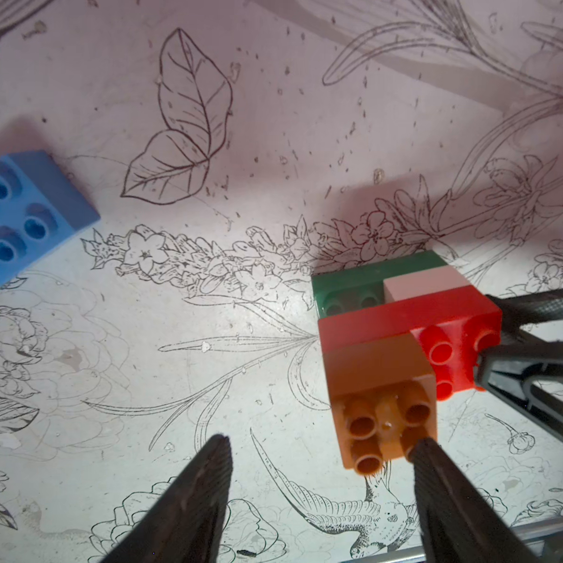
Question: Ranked by vertical place in the image, with rank 1 nearest the top edge, which of the orange brick near (381, 380) or the long blue plastic brick near (18, 209) has the lower-numbered rank?
Answer: the long blue plastic brick

Question: To pass between the long blue plastic brick near (18, 209) and the orange brick near (381, 380) without going around either, which side of the orange brick near (381, 380) should the fingers skim past, left or right?
Answer: left

Question: In standard pixel coordinates, does the long blue plastic brick near (18, 209) have a larger x-coordinate than the orange brick near (381, 380)?
Answer: no

